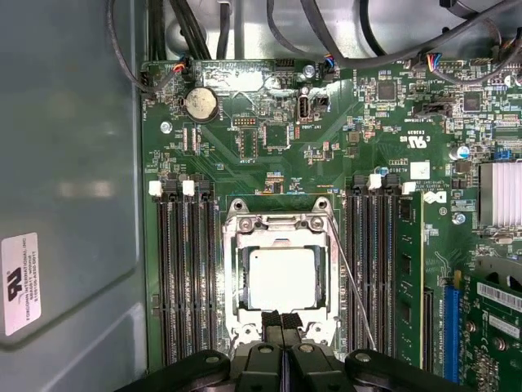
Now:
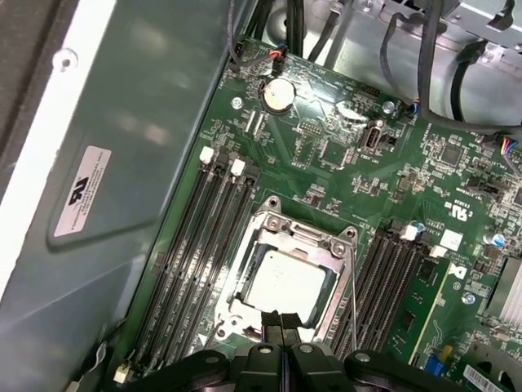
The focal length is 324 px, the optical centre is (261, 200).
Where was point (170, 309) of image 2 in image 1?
[185, 343]
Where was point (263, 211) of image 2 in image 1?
[232, 218]
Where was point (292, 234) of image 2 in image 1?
[267, 228]
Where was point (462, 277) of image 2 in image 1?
[444, 201]
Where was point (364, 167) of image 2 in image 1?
[309, 136]
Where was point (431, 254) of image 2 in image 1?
[403, 192]
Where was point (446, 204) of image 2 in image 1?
[401, 139]
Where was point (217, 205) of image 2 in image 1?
[187, 229]
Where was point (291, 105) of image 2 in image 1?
[217, 108]
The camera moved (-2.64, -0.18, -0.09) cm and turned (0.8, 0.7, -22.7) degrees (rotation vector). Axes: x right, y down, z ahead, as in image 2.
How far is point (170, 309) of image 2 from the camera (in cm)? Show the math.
Same point in image 1: (185, 343)
Lens distortion: small
With the camera's turn undone = (185, 343) rotated by (-0.8, -0.7, 22.7) degrees = (130, 307)
Shift in x = 130 − 170 = -40 px
Pixels from centre = 130 − 261 = -131 px
Depth = (focal length × move right − pixels from centre × move ahead) / shift = (324 × (-2.64) − (-131) × (-0.09)) / (-40) = (-855.36 − 11.79) / (-40) = -867.15 / (-40) = 21.7 cm
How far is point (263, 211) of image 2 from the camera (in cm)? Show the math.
Same point in image 1: (232, 218)
Lens distortion: small
With the camera's turn undone = (232, 218) rotated by (-0.8, -0.7, 22.7) degrees = (222, 209)
Shift in x = 222 − 263 = -41 px
Pixels from centre = 222 − 261 = -39 px
Depth = (focal length × move right − pixels from centre × move ahead) / shift = (324 × (-2.64) − (-39) × (-0.09)) / (-41) = (-855.36 − 3.51) / (-41) = -858.87 / (-41) = 20.9 cm
